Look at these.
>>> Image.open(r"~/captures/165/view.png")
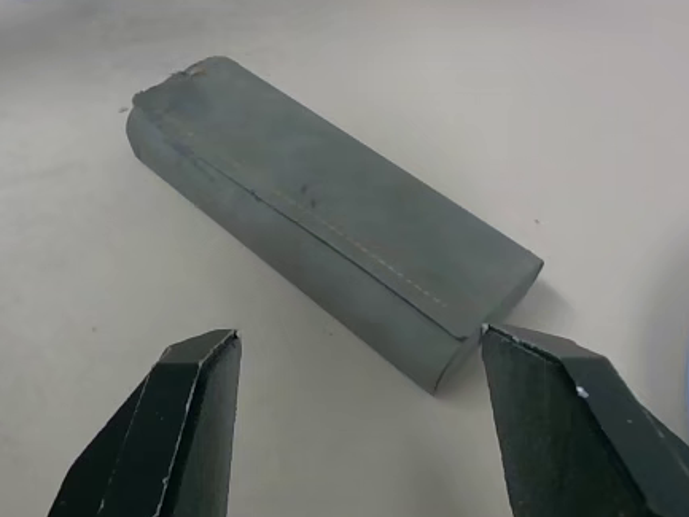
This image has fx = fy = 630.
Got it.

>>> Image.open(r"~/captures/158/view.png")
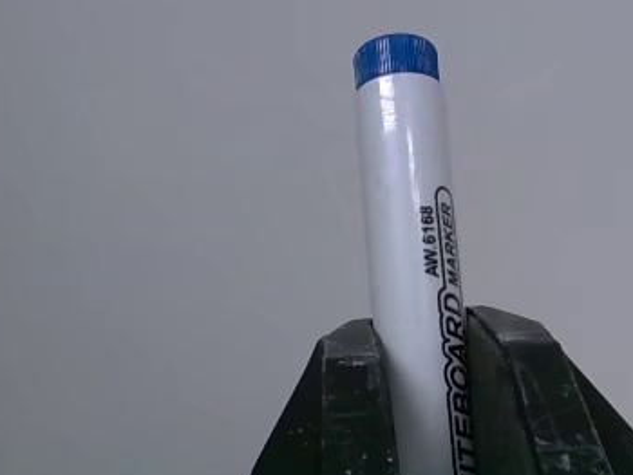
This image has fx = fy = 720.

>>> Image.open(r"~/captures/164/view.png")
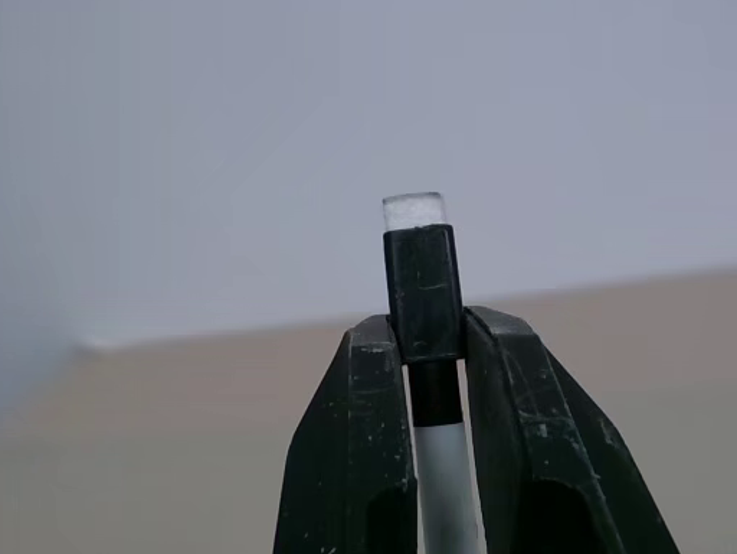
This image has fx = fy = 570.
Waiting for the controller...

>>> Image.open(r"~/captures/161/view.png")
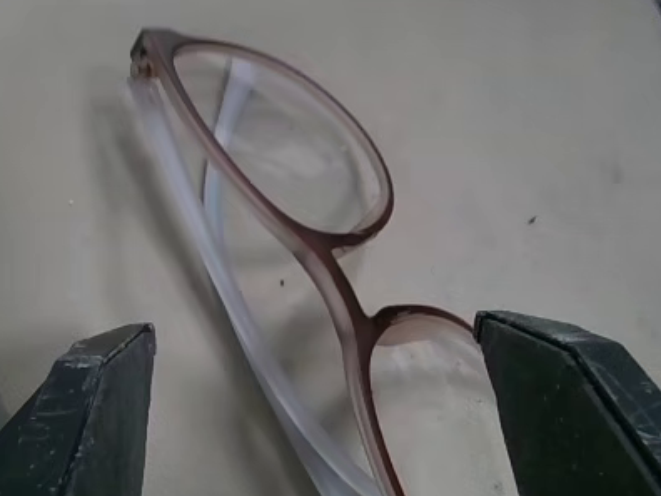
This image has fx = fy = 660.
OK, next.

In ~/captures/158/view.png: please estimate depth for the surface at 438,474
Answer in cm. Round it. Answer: 8 cm
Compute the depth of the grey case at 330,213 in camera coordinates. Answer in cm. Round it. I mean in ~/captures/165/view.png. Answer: 19 cm
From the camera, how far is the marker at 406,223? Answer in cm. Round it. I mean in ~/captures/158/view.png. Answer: 9 cm
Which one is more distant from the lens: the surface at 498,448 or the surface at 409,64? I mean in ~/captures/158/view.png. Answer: the surface at 409,64
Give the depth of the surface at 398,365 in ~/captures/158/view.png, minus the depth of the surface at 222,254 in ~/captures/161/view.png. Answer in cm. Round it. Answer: -4 cm
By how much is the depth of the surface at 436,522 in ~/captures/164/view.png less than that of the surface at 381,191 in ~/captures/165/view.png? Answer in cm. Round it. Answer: 10 cm
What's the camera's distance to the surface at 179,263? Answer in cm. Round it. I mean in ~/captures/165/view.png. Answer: 21 cm
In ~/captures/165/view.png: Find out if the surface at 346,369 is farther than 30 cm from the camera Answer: no
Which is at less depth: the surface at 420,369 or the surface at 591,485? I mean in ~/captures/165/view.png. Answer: the surface at 591,485
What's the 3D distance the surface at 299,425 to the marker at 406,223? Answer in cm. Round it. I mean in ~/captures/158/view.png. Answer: 3 cm
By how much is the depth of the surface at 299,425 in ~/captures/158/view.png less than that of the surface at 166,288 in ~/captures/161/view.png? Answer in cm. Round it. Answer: 6 cm
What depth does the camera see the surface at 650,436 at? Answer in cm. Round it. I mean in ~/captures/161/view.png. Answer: 7 cm
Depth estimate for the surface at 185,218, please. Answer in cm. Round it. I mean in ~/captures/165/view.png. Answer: 22 cm
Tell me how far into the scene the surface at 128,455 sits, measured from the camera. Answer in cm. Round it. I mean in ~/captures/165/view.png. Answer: 6 cm
